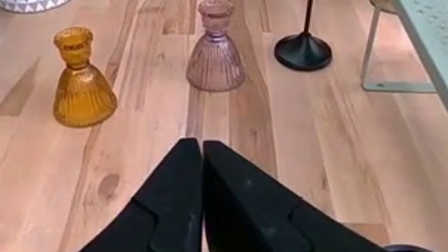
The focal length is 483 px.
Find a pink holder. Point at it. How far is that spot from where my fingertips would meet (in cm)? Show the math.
Where the fingertips would meet: pixel (214, 159), depth ≈ 10.9 cm
Pink holder: pixel (215, 49), depth ≈ 54.9 cm
Ahead = object depth - fingertip depth = 54.9 - 10.9 = 44.0 cm
Right of the fingertips ≈ 4.3 cm
Down from the fingertips ≈ -4.9 cm
Distance = sqrt(ahead^2 + right^2 + down^2) = sqrt(44.0^2 + 4.3^2 + (-4.9)^2) = 44.5 cm
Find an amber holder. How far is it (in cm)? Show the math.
Position in the image: (79, 82)
Edge pixels: (85, 27), (85, 126)
Apparent span = 126 - 27 = 99 px
Actual span ≈ 10.6 cm
Distance from the camera = focal length * actual span / apparent span = 483 * 10.6 / 99 = 51.7 cm
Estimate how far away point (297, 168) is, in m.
0.456
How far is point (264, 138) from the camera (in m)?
0.491
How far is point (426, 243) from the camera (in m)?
0.386
